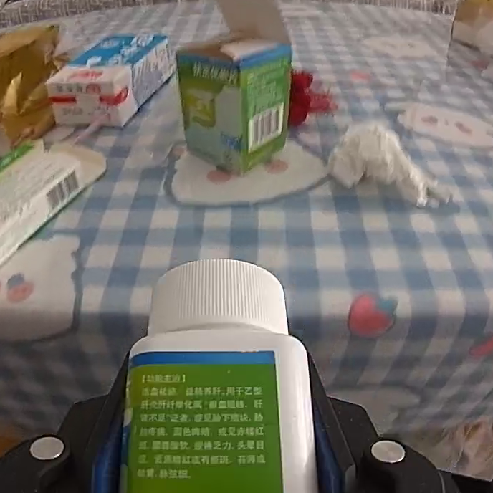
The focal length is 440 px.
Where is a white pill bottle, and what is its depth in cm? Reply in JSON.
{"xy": [217, 468], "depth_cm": 7.5}
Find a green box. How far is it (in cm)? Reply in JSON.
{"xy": [233, 77], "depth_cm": 23.0}
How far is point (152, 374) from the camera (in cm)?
8.6
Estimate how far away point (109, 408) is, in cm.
8.6
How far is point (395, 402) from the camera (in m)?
0.26
